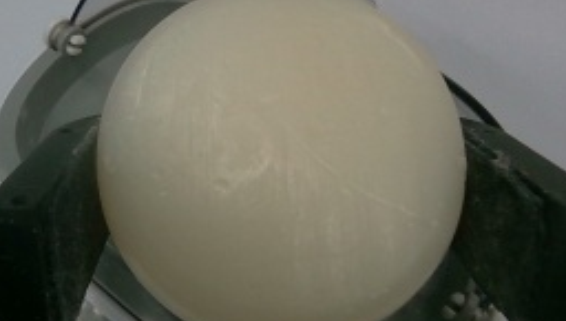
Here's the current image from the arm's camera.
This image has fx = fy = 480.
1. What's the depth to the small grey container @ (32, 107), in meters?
0.114 m from the camera.
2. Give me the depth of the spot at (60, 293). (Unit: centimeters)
Roughly 6.8 cm from the viewpoint.
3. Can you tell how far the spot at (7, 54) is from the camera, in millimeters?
About 182 mm.
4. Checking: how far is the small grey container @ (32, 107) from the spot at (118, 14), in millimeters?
~40 mm
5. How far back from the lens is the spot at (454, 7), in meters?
I'd estimate 0.177 m.
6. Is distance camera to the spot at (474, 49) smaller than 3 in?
No
